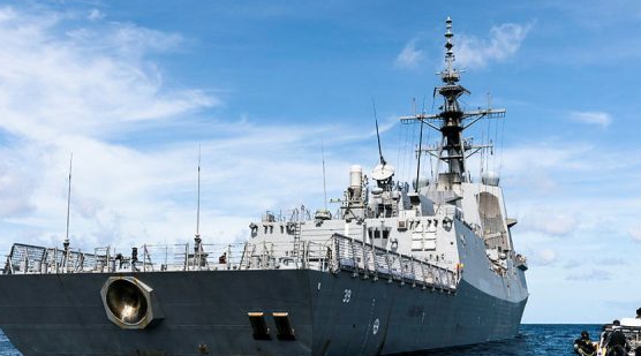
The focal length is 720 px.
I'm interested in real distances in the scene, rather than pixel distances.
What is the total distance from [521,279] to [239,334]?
36.4 m

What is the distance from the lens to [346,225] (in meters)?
33.9

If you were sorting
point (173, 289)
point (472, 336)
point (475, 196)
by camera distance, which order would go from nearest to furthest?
point (173, 289) < point (472, 336) < point (475, 196)

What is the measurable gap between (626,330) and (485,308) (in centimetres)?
2065

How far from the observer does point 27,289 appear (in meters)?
25.7

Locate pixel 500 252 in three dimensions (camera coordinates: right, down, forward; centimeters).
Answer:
(1260, 524, 4933)

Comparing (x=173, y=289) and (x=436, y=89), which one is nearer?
(x=173, y=289)

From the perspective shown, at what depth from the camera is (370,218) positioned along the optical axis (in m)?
35.7

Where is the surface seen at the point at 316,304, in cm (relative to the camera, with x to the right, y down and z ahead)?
(-12, 397, 2240)

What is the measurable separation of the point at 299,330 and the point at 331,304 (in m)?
1.31

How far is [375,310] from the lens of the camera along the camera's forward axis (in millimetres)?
26505

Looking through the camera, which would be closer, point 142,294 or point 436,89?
point 142,294

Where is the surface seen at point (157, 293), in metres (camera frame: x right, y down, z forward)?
(-5.32, 3.78, 23.75)

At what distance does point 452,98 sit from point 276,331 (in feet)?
101

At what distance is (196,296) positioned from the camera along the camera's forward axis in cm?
2325

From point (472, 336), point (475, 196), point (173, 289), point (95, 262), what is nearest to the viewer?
point (173, 289)

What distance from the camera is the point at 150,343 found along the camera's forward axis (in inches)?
991

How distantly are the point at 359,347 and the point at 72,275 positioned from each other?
408 inches

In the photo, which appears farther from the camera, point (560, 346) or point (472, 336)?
point (560, 346)

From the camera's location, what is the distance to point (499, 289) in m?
44.9

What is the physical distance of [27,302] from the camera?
2611 centimetres

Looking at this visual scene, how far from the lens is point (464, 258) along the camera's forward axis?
115ft

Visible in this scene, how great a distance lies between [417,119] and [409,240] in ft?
62.7
